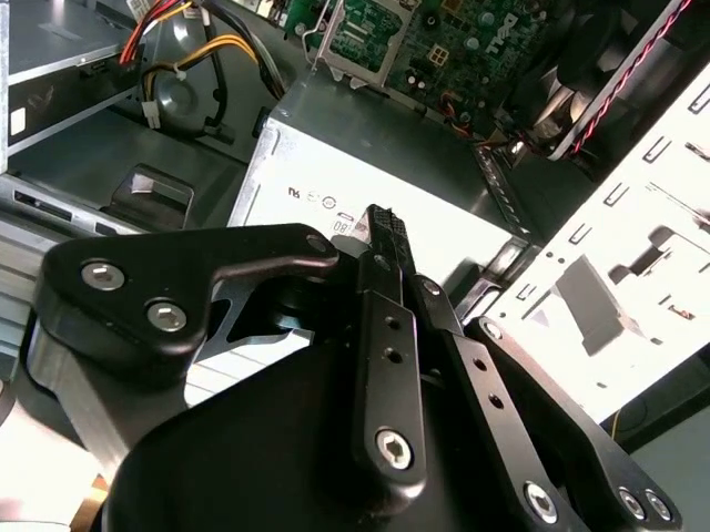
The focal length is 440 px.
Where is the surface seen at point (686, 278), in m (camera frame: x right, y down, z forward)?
(0.304, 0.014, 0.397)

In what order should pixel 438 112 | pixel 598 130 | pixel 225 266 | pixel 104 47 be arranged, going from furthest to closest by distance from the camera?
pixel 438 112 > pixel 104 47 > pixel 598 130 > pixel 225 266

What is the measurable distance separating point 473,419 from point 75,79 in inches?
10.74

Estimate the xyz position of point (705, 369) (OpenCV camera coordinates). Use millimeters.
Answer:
(1283, 387, 1585)

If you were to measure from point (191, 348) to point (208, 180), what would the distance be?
0.270m

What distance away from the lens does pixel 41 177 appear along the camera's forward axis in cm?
24.7

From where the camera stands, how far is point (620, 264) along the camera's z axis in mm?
400

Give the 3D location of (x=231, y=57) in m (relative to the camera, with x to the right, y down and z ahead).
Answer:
(-0.088, -0.149, 0.315)

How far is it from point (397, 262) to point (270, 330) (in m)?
0.046

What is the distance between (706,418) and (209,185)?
2.081 meters

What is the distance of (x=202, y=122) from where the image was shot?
341 millimetres

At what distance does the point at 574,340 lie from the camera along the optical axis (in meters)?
0.463

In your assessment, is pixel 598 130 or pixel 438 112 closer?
pixel 598 130

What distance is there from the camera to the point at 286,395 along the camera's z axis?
0.074 metres

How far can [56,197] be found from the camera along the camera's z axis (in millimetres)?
207

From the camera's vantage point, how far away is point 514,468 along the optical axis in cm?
6.9

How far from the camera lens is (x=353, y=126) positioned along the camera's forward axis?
23.1 cm

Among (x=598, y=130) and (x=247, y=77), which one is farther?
(x=247, y=77)

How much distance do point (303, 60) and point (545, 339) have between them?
0.364 meters

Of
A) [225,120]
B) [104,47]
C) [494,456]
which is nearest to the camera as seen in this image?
[494,456]

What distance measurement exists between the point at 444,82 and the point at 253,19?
137 millimetres

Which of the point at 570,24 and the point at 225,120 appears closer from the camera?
the point at 570,24

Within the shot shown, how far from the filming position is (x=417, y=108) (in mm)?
322
